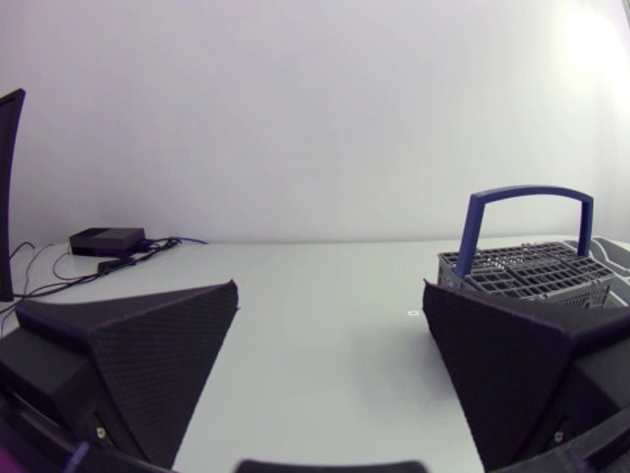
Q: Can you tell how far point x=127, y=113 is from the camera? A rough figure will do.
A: about 72 cm
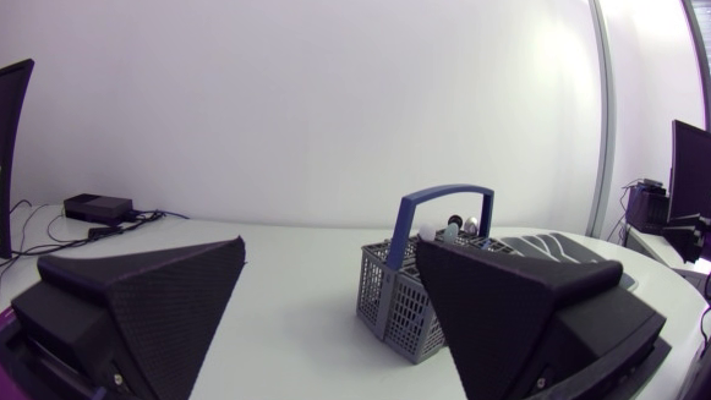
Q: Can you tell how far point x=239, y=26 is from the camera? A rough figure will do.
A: about 63 cm
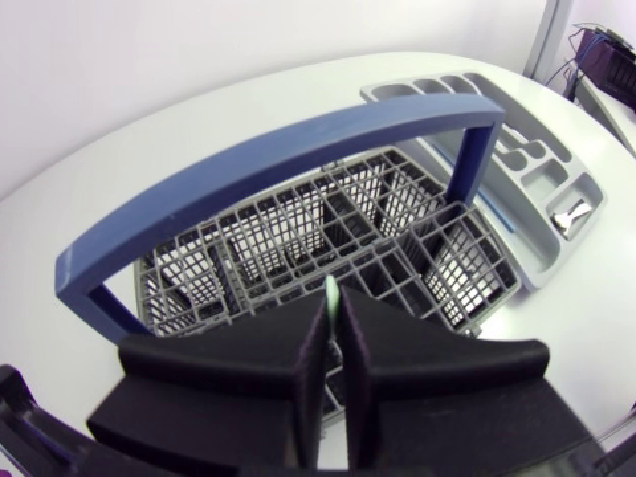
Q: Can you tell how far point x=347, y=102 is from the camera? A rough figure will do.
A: about 48 cm
